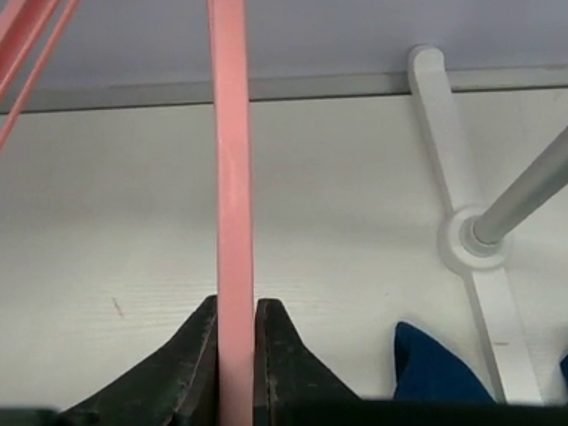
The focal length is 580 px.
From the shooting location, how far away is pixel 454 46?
1.801ft

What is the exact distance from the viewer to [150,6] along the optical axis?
471mm

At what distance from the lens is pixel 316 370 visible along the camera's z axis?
9.5cm

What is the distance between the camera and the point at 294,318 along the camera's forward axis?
49.2 cm

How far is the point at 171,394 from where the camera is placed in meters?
0.083

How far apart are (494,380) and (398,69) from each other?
0.299 meters

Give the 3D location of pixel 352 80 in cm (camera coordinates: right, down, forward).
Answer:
(6.5, -12.6, 56.8)

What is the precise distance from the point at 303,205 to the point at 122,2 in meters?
0.225

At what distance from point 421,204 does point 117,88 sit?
310 mm

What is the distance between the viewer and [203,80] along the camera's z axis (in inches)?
22.42

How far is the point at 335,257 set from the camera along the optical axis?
50.9 cm

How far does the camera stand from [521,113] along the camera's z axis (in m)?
0.555

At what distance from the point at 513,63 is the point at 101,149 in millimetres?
405

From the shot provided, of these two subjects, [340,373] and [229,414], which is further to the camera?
[340,373]

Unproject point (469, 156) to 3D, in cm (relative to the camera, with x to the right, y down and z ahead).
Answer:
(16.3, -4.9, 52.0)

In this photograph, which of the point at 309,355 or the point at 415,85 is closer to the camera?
the point at 309,355
